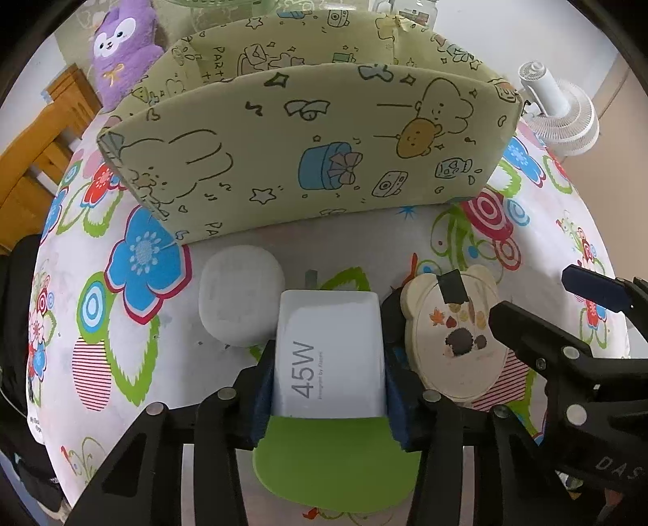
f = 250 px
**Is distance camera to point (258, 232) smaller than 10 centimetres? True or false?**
false

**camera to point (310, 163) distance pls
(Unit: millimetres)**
Estimated at 98 millimetres.

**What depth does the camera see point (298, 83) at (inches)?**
Depth: 2.4 inches.

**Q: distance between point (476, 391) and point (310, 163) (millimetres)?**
Looks like 144 millimetres.

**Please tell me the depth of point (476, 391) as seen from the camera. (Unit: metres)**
It's roughly 0.110 metres from the lens.

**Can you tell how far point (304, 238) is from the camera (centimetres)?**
That's 14.6 centimetres.

